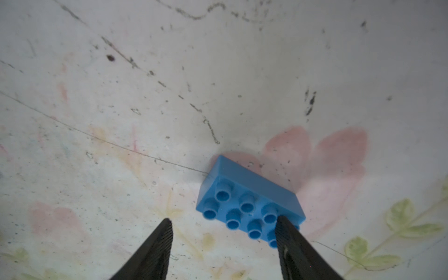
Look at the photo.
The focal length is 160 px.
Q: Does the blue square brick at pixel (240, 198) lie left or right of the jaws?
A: Should be right.
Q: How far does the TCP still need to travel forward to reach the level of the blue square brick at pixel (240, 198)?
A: Roughly 7 millimetres ahead of the tips.
